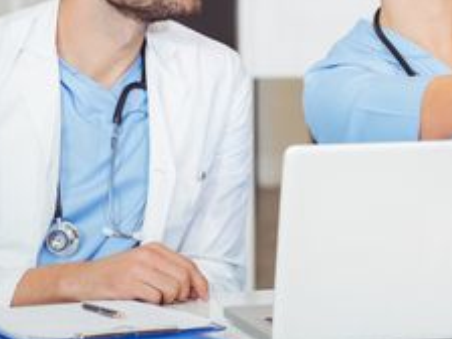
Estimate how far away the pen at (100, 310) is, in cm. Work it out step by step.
Edges: (82, 304), (123, 316)
Real size parallel to the image plane ≈ 4.5 cm
Size in the image = √((123 - 82)² + (316 - 304)²) = 43 px
Focal length ≈ 1740 px
Distance = focal length × real size / size in the image = 1740 × 4.5 / 43 = 182.1 cm
